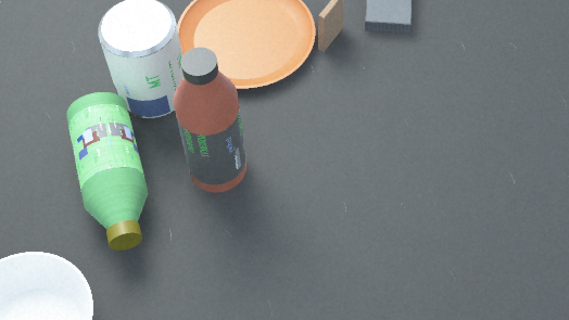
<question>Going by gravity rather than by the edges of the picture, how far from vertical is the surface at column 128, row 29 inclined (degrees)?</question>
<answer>90</answer>
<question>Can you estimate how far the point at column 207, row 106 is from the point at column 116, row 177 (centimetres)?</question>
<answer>12.0</answer>
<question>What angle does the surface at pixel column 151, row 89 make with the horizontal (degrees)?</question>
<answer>90</answer>
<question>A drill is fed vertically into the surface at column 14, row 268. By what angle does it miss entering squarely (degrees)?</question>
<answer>68</answer>
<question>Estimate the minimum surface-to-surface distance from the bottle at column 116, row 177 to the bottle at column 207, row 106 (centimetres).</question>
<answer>4.2</answer>
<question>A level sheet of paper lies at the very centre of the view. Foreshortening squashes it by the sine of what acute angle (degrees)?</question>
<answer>59</answer>
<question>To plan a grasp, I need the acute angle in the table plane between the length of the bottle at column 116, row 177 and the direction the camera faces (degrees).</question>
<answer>14</answer>
